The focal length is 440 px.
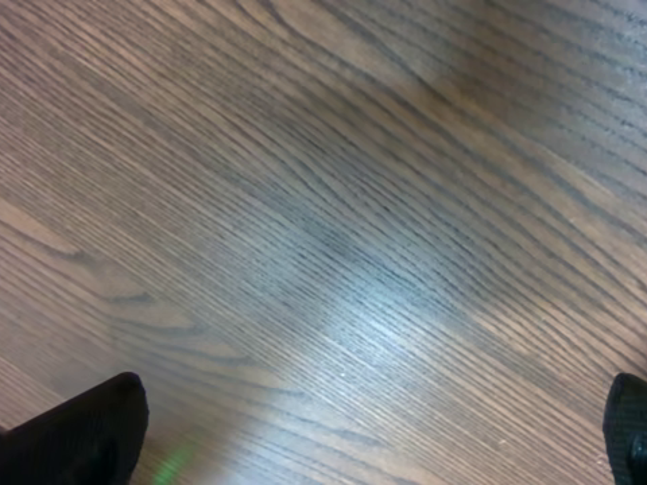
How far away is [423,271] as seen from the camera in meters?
0.178

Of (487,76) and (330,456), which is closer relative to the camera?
(487,76)

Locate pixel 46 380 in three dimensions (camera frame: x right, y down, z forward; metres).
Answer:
(-0.175, 0.088, 0.295)

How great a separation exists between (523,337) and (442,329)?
0.110 ft

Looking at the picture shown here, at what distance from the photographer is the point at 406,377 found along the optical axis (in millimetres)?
203

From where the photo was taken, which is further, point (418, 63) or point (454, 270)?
point (454, 270)

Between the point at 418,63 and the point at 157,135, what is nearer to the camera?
the point at 418,63

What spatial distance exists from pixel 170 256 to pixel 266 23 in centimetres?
11.6

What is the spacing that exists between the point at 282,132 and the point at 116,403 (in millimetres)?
117

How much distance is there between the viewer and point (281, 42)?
158mm

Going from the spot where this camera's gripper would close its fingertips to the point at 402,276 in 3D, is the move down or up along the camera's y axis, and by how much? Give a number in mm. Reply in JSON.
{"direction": "up", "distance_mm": 20}

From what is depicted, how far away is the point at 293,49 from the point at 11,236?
0.622ft

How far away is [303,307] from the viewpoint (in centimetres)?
20.5

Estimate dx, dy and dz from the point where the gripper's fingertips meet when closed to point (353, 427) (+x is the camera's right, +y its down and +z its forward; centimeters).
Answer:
(0.8, 6.3, 13.4)

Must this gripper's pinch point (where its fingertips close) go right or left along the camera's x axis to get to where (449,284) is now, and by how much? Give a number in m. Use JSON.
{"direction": "right", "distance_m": 0.043}

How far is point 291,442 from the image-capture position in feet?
0.814

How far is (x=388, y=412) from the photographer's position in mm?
216

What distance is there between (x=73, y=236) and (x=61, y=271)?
0.027 metres

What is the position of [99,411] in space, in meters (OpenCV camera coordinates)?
(-0.039, 0.029, 0.079)

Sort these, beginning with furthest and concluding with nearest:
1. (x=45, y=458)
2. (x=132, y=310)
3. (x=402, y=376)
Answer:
(x=132, y=310), (x=402, y=376), (x=45, y=458)

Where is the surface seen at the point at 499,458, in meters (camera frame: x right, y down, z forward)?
(0.087, 0.107, 0.207)

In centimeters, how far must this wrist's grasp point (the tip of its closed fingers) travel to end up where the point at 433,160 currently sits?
9.5

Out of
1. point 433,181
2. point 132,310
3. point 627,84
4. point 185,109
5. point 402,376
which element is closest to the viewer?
point 627,84

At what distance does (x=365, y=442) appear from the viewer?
230 mm

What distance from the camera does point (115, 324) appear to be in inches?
9.89

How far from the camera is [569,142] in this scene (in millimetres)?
140

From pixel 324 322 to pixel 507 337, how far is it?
8.2 cm
